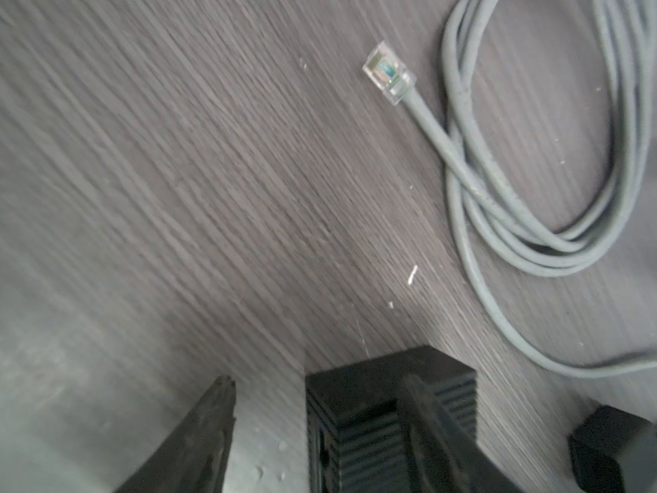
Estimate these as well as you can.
closest between pixel x=488, y=58 and pixel x=597, y=321: pixel x=488, y=58
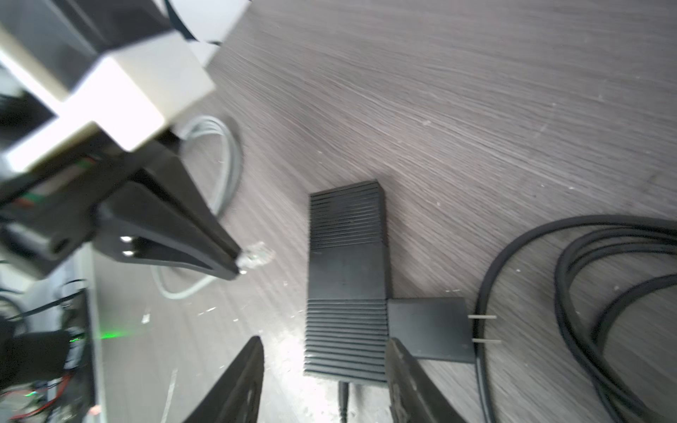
closest between pixel x=603, y=77 and pixel x=44, y=230: pixel x=44, y=230
